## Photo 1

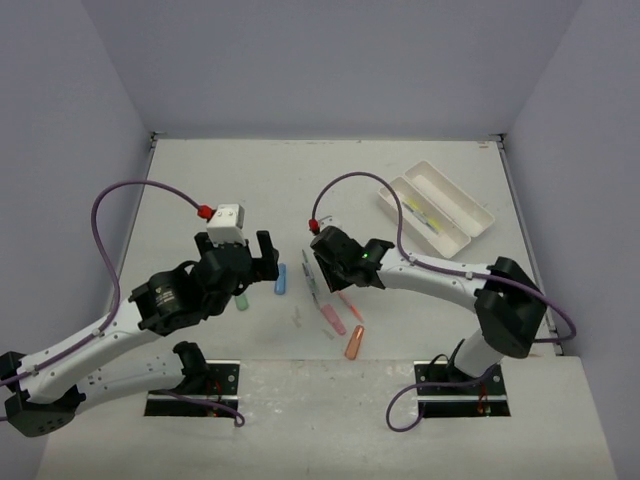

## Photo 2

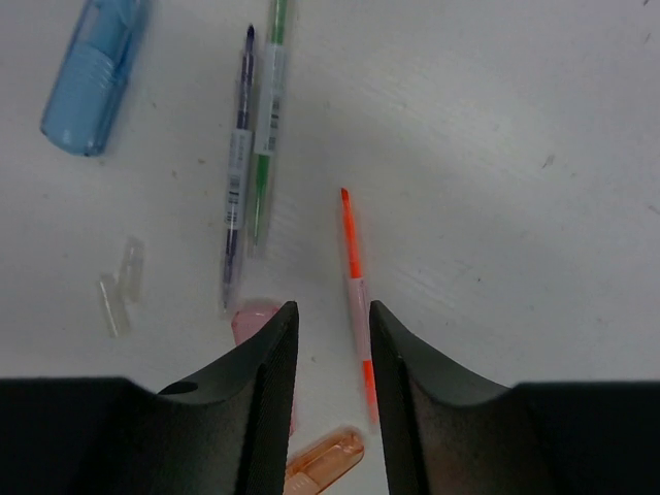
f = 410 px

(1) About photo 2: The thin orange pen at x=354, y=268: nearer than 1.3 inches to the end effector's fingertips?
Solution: No
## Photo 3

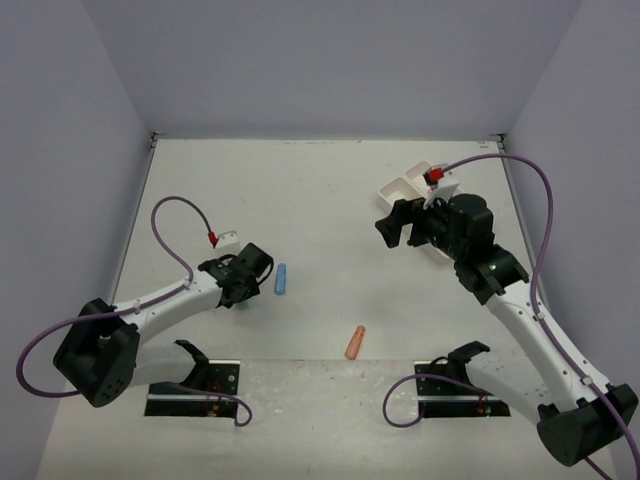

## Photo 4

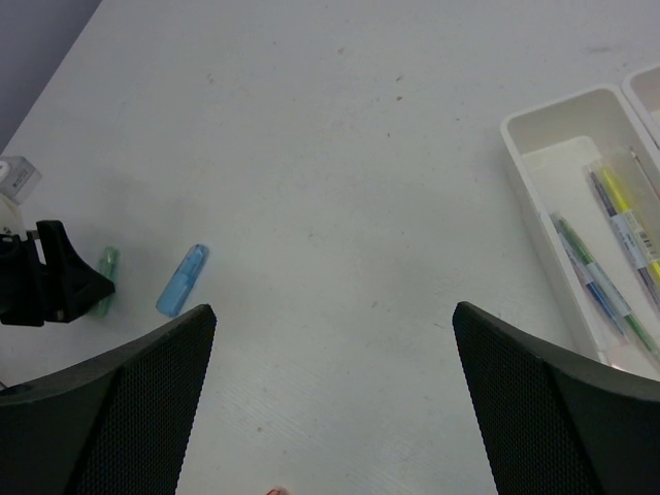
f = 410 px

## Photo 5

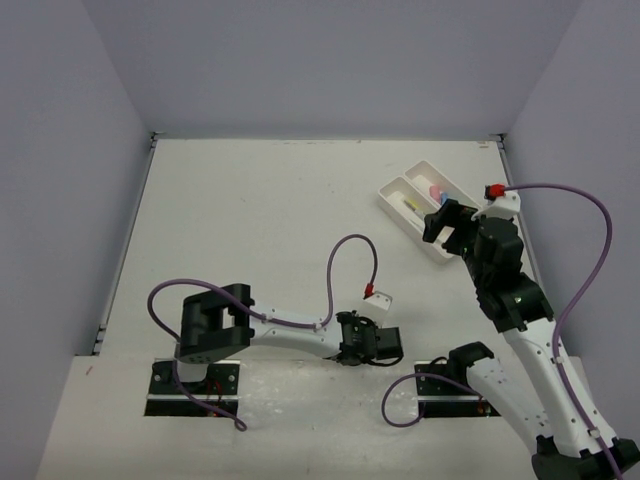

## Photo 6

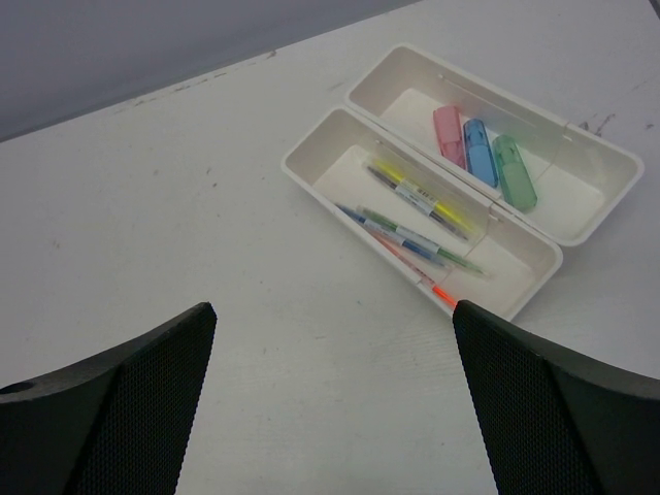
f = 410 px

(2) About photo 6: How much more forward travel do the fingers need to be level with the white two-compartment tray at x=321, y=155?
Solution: 11.7 inches
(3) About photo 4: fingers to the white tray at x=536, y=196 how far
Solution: 9.4 inches
